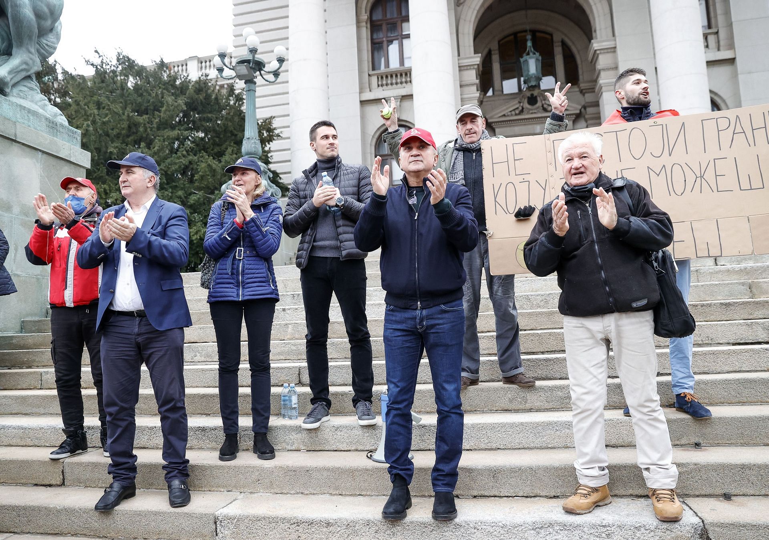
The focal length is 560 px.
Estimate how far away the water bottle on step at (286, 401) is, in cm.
475.4
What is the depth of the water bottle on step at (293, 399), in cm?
473.4
